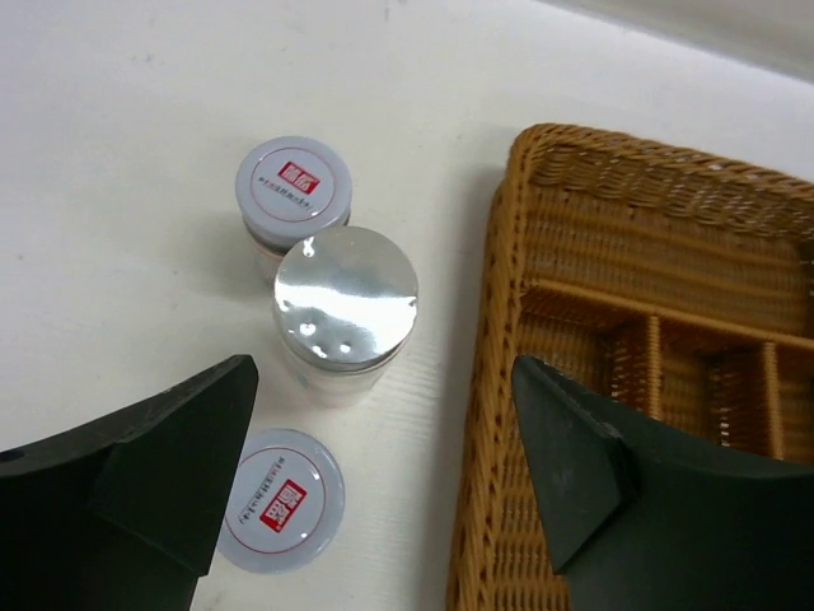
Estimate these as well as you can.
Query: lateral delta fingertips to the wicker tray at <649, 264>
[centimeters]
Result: 20.1 centimeters right
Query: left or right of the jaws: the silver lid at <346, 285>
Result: left
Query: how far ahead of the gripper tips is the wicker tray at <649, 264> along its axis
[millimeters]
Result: approximately 192 millimeters
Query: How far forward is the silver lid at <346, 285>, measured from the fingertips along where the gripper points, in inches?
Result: approximately 2.0 inches
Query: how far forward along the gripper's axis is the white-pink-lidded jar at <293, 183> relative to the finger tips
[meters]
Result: approximately 0.138 meters
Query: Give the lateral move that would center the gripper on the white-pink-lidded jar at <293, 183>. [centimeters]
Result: 5.1 centimeters left
